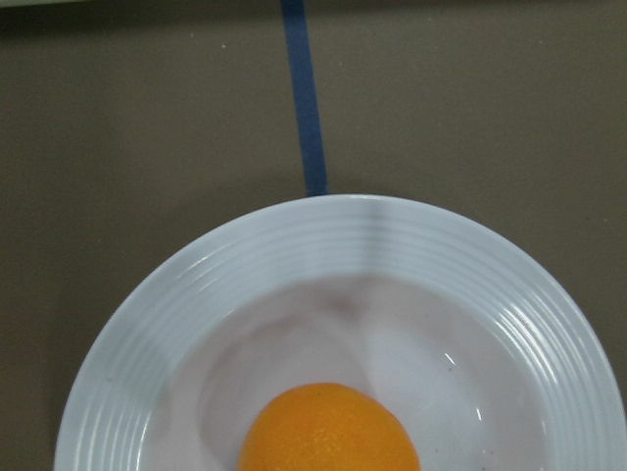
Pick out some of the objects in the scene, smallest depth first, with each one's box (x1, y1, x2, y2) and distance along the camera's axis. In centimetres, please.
- white plate: [55, 195, 627, 471], 18.4 cm
- blue tape strip: [281, 0, 329, 196], 20.2 cm

